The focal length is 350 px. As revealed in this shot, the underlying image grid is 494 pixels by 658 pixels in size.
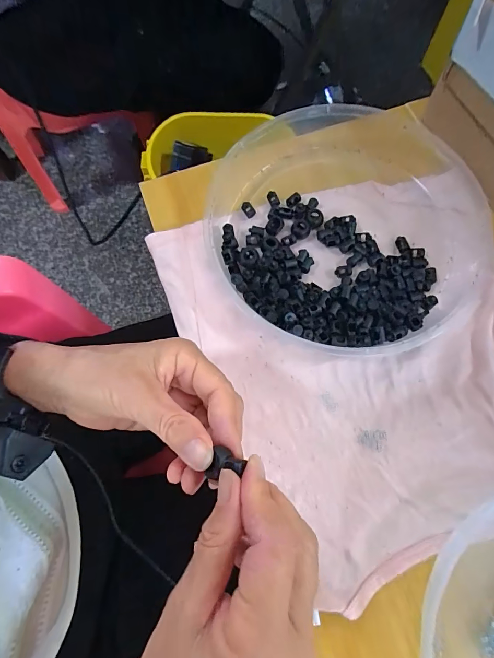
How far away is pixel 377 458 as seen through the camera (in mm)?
264

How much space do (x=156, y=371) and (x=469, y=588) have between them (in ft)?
0.88

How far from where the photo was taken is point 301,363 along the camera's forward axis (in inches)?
11.53

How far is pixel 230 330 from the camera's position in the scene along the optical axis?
0.30 m

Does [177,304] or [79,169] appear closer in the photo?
[177,304]

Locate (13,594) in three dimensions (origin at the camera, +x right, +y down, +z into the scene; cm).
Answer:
(-15.2, 17.4, 22.1)

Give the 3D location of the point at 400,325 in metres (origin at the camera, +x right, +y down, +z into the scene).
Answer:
(0.125, -0.002, 0.279)

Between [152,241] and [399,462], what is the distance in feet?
0.94

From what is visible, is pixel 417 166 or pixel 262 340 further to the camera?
pixel 417 166

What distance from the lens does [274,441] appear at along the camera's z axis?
0.27m

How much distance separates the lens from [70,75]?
0.59 m

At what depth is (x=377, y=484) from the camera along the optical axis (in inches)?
10.16

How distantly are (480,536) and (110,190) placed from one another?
1.07m

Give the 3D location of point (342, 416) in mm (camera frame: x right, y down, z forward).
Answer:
(78, 71, 275)

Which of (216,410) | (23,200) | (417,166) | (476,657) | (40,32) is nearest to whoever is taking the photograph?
(216,410)

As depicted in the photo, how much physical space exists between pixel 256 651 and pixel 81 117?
2.609 ft

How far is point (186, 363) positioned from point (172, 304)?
10.6 cm

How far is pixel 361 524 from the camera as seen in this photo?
0.817 feet

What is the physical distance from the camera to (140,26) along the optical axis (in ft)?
1.77

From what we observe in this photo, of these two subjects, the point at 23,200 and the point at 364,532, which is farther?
the point at 23,200

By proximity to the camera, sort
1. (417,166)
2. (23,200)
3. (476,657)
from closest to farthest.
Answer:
1. (476,657)
2. (417,166)
3. (23,200)

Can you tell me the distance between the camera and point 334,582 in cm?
23.4

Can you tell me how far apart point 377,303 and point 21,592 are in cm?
33.5
